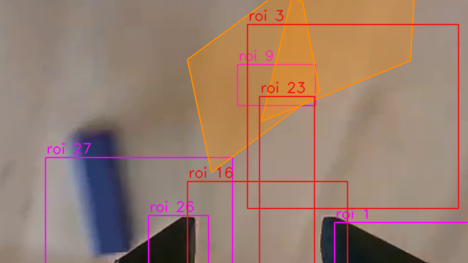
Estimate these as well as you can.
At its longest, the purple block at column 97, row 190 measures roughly 7.2 centimeters.
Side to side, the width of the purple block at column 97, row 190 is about 2.6 centimeters.
